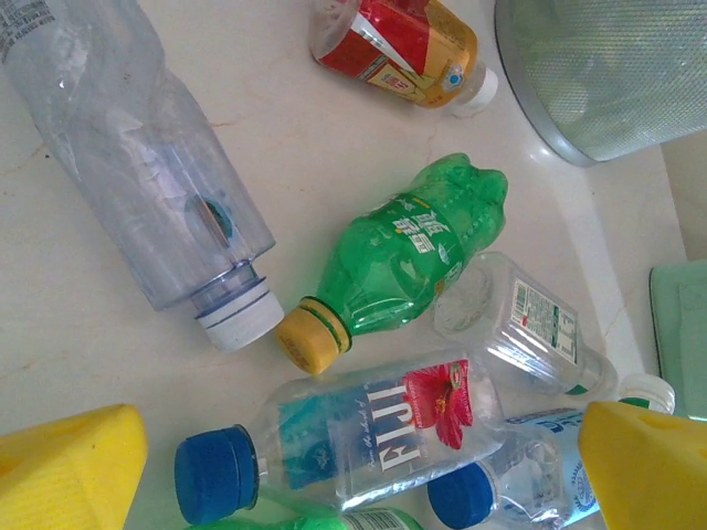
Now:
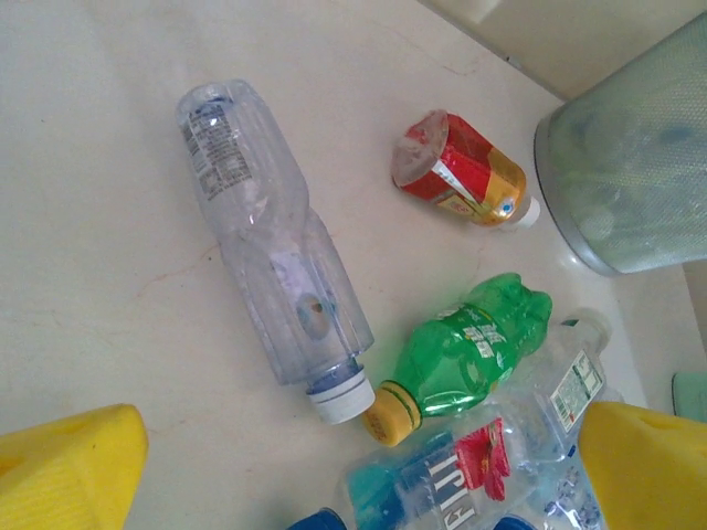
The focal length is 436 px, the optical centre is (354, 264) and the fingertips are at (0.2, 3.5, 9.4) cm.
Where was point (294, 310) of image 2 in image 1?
[155, 208]
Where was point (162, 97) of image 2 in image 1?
out of view
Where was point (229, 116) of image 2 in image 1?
out of view
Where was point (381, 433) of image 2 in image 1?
[302, 360]
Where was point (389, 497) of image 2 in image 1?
[317, 422]
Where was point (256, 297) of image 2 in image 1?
[96, 194]
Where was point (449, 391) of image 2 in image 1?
[381, 300]
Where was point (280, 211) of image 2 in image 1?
[109, 71]
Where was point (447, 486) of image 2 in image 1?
[389, 417]
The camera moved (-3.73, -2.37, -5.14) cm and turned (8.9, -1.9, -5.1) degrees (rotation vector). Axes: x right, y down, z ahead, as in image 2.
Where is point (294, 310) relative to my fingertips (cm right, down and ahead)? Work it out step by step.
In image 1: (155, 208)
Lens distortion: small
With the camera's turn undone = (155, 208) rotated by (-8.9, 1.9, 5.1) degrees = (177, 260)
Parallax in x = 177 − 294 = -117 px
Pixels from centre = 177 − 354 = -177 px
Depth = (focal length × move right − pixels from centre × move ahead) / parallax = (436 × (-3.73) − (-177) × (-5.14)) / (-117) = (-1626.28 − 909.78) / (-117) = -2536.06 / (-117) = 21.7 cm
Right of the camera = (x − centre x) × depth / focal length = (294 − 354) × 21.7 / 436 = -3.0 cm
Down from the camera = (y − centre y) × depth / focal length = (310 − 264) × 21.7 / 436 = 2.3 cm
From the fingertips = (right, down, depth) − fingertips = (-3.0, 2.3, 21.7) − (0.2, 3.5, 9.4) = (-3.2, -1.2, 12.3) cm
Would closing now pinch that exact spot? no
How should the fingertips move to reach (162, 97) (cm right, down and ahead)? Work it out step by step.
In image 1: out of view, so can't triangulate
Estimated depth ≈ 24.7 cm
Right of the camera = (x − centre x) × depth / focal length = (162 − 354) × 24.7 / 436 = -10.9 cm
Down from the camera = (y − centre y) × depth / focal length = (97 − 264) × 24.7 / 436 = -9.5 cm
From the fingertips = (right, down, depth) − fingertips = (-10.9, -9.5, 24.7) − (0.2, 3.5, 9.4) = (-11.1, -13.0, 15.3) cm
Would closing now pinch that exact spot? no
